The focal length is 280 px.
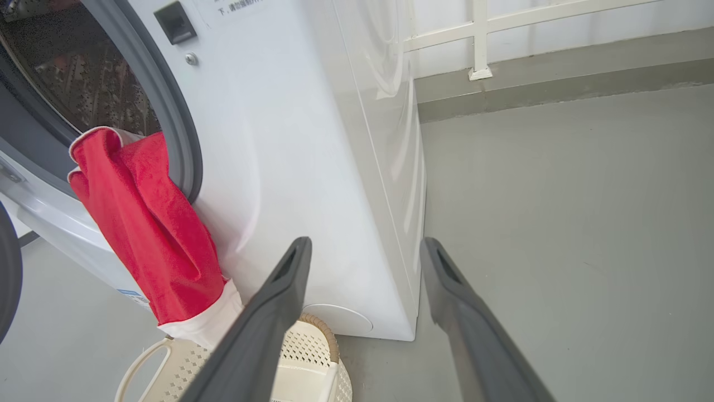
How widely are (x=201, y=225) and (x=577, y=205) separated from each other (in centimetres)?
63.3

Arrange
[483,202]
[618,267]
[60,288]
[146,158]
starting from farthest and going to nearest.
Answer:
[60,288]
[483,202]
[618,267]
[146,158]

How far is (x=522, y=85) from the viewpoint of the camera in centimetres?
79.7

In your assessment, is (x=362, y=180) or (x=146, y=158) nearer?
(x=362, y=180)

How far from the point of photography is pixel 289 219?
0.26 m

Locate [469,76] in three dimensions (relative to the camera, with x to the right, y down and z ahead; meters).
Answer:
(0.380, -0.407, 0.900)

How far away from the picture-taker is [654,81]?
0.70 metres

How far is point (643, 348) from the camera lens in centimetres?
32.7

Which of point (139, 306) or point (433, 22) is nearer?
point (139, 306)

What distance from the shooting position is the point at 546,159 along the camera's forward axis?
2.063ft

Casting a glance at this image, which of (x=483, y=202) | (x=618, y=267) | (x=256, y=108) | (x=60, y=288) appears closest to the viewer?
(x=256, y=108)

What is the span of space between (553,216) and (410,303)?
35.0 centimetres

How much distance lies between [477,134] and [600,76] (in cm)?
36.6

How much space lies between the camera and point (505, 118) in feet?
2.62

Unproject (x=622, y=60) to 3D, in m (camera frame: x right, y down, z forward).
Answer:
(0.763, -0.397, 0.747)

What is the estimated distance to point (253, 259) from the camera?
1.064 feet

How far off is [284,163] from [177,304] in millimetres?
221

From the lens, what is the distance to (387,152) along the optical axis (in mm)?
292

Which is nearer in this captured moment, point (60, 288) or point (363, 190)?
point (363, 190)

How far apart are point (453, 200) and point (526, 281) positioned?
0.753 feet

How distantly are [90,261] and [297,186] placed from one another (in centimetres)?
48.6

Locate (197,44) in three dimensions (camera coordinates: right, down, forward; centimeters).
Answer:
(-10.5, -10.3, 17.9)

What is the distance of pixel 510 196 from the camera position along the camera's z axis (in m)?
0.58
